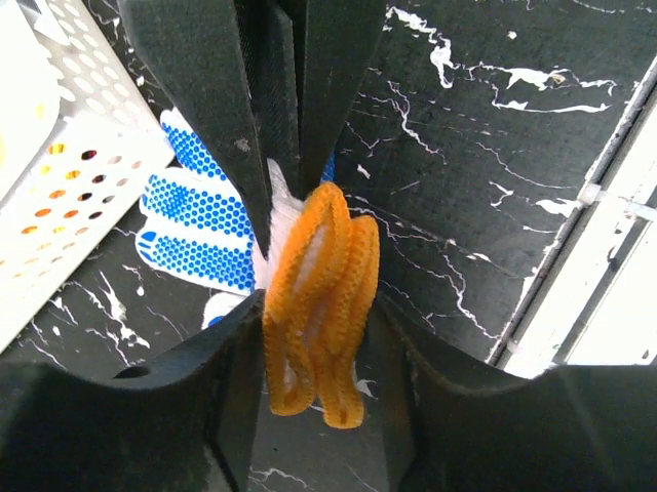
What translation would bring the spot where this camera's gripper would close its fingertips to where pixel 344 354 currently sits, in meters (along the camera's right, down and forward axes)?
(0.008, 0.011, -0.033)

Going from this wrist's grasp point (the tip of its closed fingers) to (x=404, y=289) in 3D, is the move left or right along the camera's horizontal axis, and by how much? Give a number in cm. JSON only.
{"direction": "right", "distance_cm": 4.1}

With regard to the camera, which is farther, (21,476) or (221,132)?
(221,132)

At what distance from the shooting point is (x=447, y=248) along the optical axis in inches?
7.25

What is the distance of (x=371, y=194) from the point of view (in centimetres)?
19.8

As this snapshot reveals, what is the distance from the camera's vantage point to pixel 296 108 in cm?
10.0

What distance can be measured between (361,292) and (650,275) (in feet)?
0.405

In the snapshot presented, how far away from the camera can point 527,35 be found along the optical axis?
6.72 inches

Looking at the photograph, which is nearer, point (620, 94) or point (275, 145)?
point (275, 145)

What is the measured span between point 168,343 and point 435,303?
6.49 inches

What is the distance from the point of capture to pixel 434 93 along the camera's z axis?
186 millimetres

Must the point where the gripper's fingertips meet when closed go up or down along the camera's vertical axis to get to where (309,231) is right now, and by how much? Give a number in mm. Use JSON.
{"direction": "up", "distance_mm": 24}

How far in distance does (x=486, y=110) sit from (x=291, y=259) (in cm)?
12.5

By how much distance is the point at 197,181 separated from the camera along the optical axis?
0.217 meters

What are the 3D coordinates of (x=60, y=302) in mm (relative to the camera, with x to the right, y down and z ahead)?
(-190, 39, 291)

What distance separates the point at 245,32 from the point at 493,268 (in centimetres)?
14.0

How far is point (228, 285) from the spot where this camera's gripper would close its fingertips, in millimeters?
86

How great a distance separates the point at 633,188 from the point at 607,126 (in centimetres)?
2.7

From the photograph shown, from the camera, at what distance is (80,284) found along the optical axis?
0.282 m

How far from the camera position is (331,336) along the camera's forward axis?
0.370 ft

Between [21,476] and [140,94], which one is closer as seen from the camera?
[21,476]

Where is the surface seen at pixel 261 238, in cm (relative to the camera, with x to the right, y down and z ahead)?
(-1.8, -0.3, 12.3)

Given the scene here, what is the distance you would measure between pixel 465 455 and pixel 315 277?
7.4cm

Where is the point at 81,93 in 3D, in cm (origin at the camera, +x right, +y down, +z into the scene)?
(-11.5, -7.5, 19.2)

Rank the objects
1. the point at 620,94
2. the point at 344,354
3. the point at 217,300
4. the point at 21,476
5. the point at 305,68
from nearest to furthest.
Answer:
the point at 21,476 → the point at 305,68 → the point at 344,354 → the point at 620,94 → the point at 217,300

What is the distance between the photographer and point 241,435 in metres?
0.064

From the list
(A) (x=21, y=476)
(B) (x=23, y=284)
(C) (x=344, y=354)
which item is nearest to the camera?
(A) (x=21, y=476)
